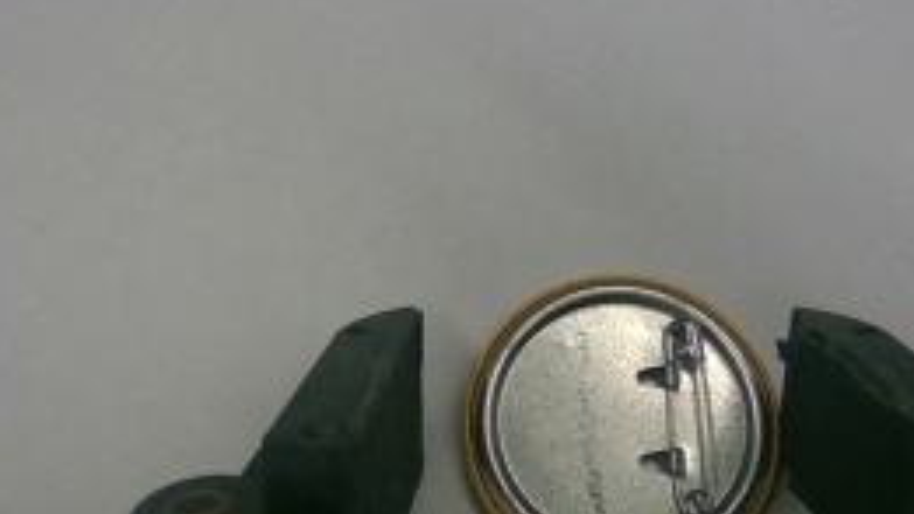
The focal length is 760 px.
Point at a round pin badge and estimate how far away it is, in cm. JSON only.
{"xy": [621, 400], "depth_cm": 11.0}
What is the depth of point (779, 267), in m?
0.119
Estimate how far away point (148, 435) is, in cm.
11.1
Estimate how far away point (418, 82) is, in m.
0.132
